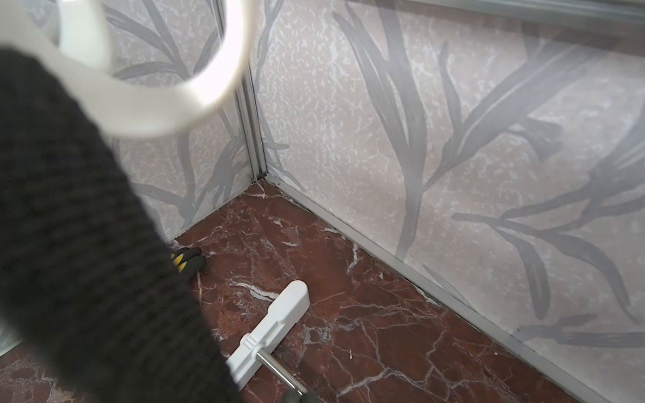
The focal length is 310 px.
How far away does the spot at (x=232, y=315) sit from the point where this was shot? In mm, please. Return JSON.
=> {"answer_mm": 487}
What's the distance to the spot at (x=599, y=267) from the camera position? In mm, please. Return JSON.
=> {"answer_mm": 362}
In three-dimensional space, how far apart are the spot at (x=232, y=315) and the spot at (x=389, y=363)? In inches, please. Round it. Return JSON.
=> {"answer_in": 10}
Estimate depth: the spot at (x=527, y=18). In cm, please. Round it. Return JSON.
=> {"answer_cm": 28}
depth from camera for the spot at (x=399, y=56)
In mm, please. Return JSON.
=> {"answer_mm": 404}
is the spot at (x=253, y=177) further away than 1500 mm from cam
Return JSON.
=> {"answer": false}
